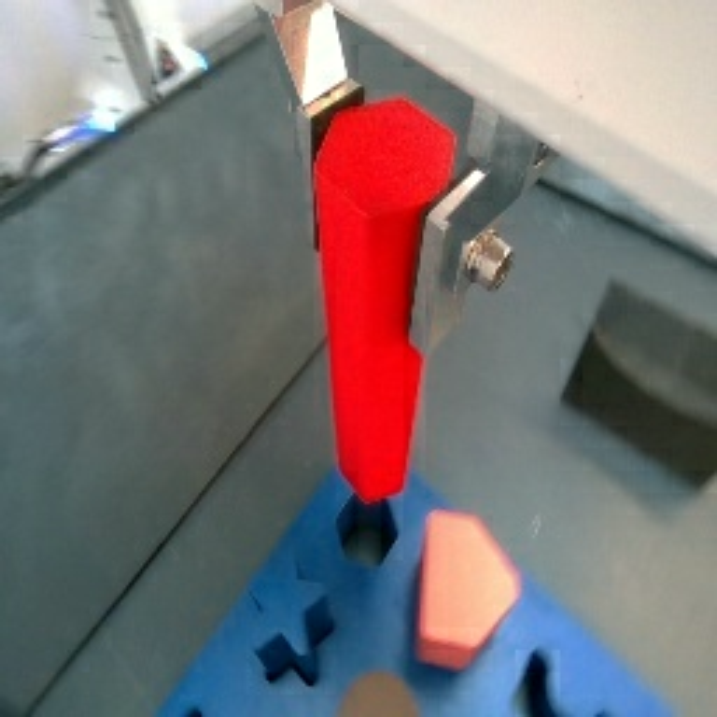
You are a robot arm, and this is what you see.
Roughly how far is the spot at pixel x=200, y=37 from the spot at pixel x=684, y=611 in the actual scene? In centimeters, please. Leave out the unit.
98.4
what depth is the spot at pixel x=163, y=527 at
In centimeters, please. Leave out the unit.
35.3
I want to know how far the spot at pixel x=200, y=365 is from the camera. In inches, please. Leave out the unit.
14.7
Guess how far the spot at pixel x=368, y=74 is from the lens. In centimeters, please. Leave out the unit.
48.1
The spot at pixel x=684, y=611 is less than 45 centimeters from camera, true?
Yes
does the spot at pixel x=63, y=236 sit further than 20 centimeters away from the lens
Yes
